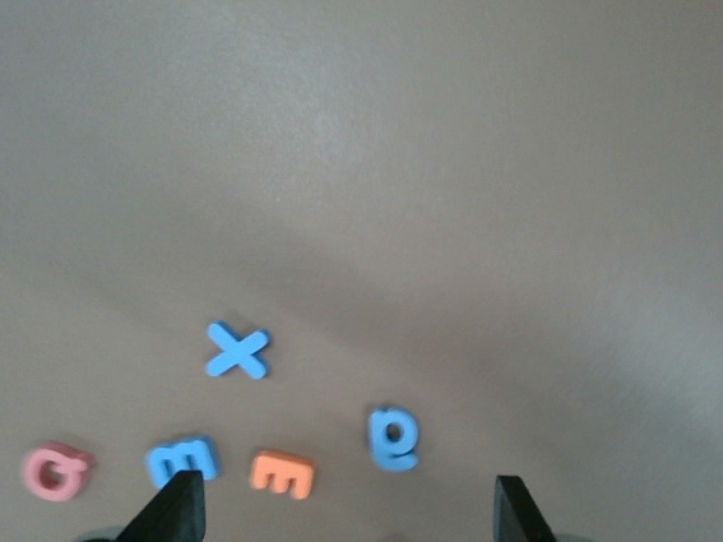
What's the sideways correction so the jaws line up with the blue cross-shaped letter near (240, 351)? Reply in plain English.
Close to 64mm left.

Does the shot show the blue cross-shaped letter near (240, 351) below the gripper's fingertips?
No.

